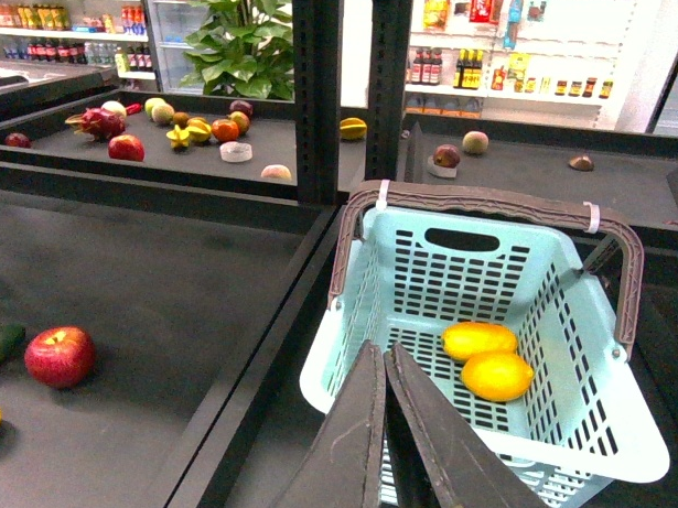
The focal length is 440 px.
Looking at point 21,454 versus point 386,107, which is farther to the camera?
point 386,107

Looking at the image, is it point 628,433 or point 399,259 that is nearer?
point 628,433

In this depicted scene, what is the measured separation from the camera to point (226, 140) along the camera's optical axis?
4.740 feet

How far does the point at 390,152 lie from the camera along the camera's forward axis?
2.833ft

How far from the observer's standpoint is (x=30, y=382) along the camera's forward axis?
0.586m

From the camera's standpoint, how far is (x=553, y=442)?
1.514 feet

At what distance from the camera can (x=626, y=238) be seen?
399mm

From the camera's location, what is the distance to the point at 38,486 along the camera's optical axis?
46.8 cm

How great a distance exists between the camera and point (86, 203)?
3.484 ft

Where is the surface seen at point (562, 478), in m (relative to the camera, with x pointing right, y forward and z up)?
(0.181, 0.349, -0.182)

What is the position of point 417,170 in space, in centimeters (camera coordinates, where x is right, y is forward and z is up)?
(22.4, 126.5, 23.9)

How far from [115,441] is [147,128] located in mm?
1325

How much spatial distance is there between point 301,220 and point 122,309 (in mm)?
391

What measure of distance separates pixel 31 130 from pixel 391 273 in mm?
1360

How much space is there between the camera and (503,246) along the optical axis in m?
0.619

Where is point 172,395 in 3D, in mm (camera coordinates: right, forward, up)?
(-220, 577, -187)

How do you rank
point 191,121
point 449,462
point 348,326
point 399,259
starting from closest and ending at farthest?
1. point 449,462
2. point 348,326
3. point 399,259
4. point 191,121

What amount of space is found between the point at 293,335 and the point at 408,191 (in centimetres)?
29.5

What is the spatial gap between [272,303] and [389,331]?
18.9 cm

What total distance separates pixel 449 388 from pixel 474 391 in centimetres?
3.7

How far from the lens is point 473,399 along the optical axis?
1.910 feet

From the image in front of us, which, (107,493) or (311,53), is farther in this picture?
(311,53)

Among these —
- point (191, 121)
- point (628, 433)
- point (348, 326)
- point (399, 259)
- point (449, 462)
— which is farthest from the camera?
point (191, 121)
